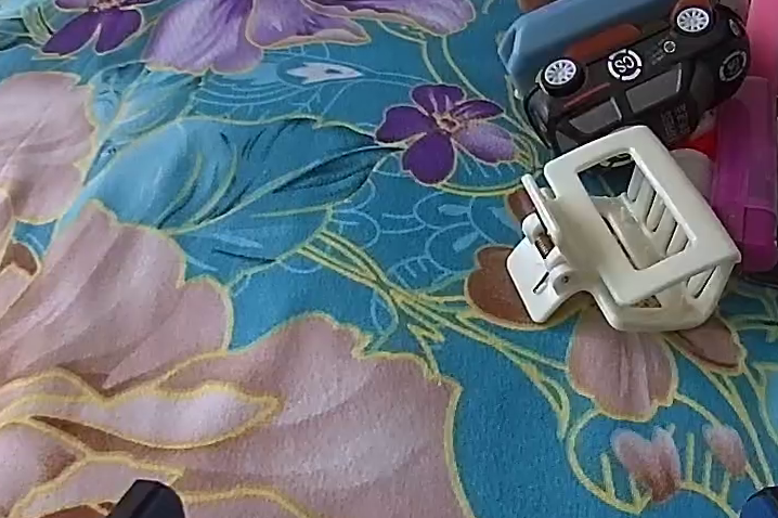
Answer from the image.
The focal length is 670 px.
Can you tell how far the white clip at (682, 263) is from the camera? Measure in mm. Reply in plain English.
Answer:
The white clip at (682, 263) lies at roughly 151 millimetres from the camera.
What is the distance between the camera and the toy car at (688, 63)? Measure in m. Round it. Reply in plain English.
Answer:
Looking through the camera, the toy car at (688, 63) is about 0.18 metres away.
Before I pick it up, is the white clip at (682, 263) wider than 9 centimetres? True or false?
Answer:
False
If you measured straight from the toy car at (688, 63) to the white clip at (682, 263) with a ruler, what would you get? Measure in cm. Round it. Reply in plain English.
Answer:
The direct distance between the toy car at (688, 63) and the white clip at (682, 263) works out to 7 centimetres.
